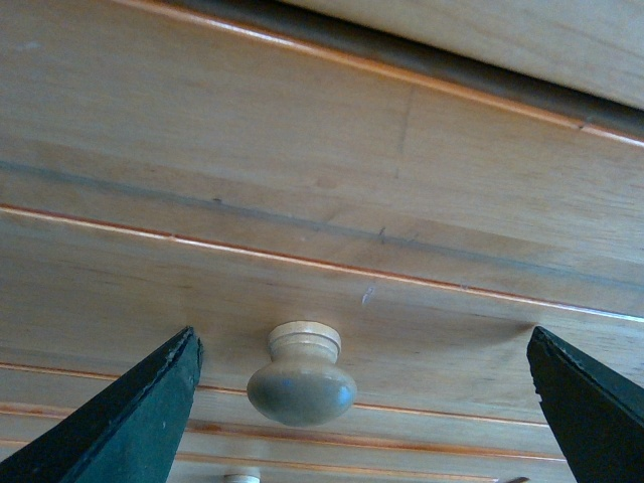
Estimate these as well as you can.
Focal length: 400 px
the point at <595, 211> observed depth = 0.071 metres
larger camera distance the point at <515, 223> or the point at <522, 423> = The point at <522, 423>
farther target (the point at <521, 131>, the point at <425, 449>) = The point at <425, 449>
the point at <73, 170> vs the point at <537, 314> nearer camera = The point at <73, 170>
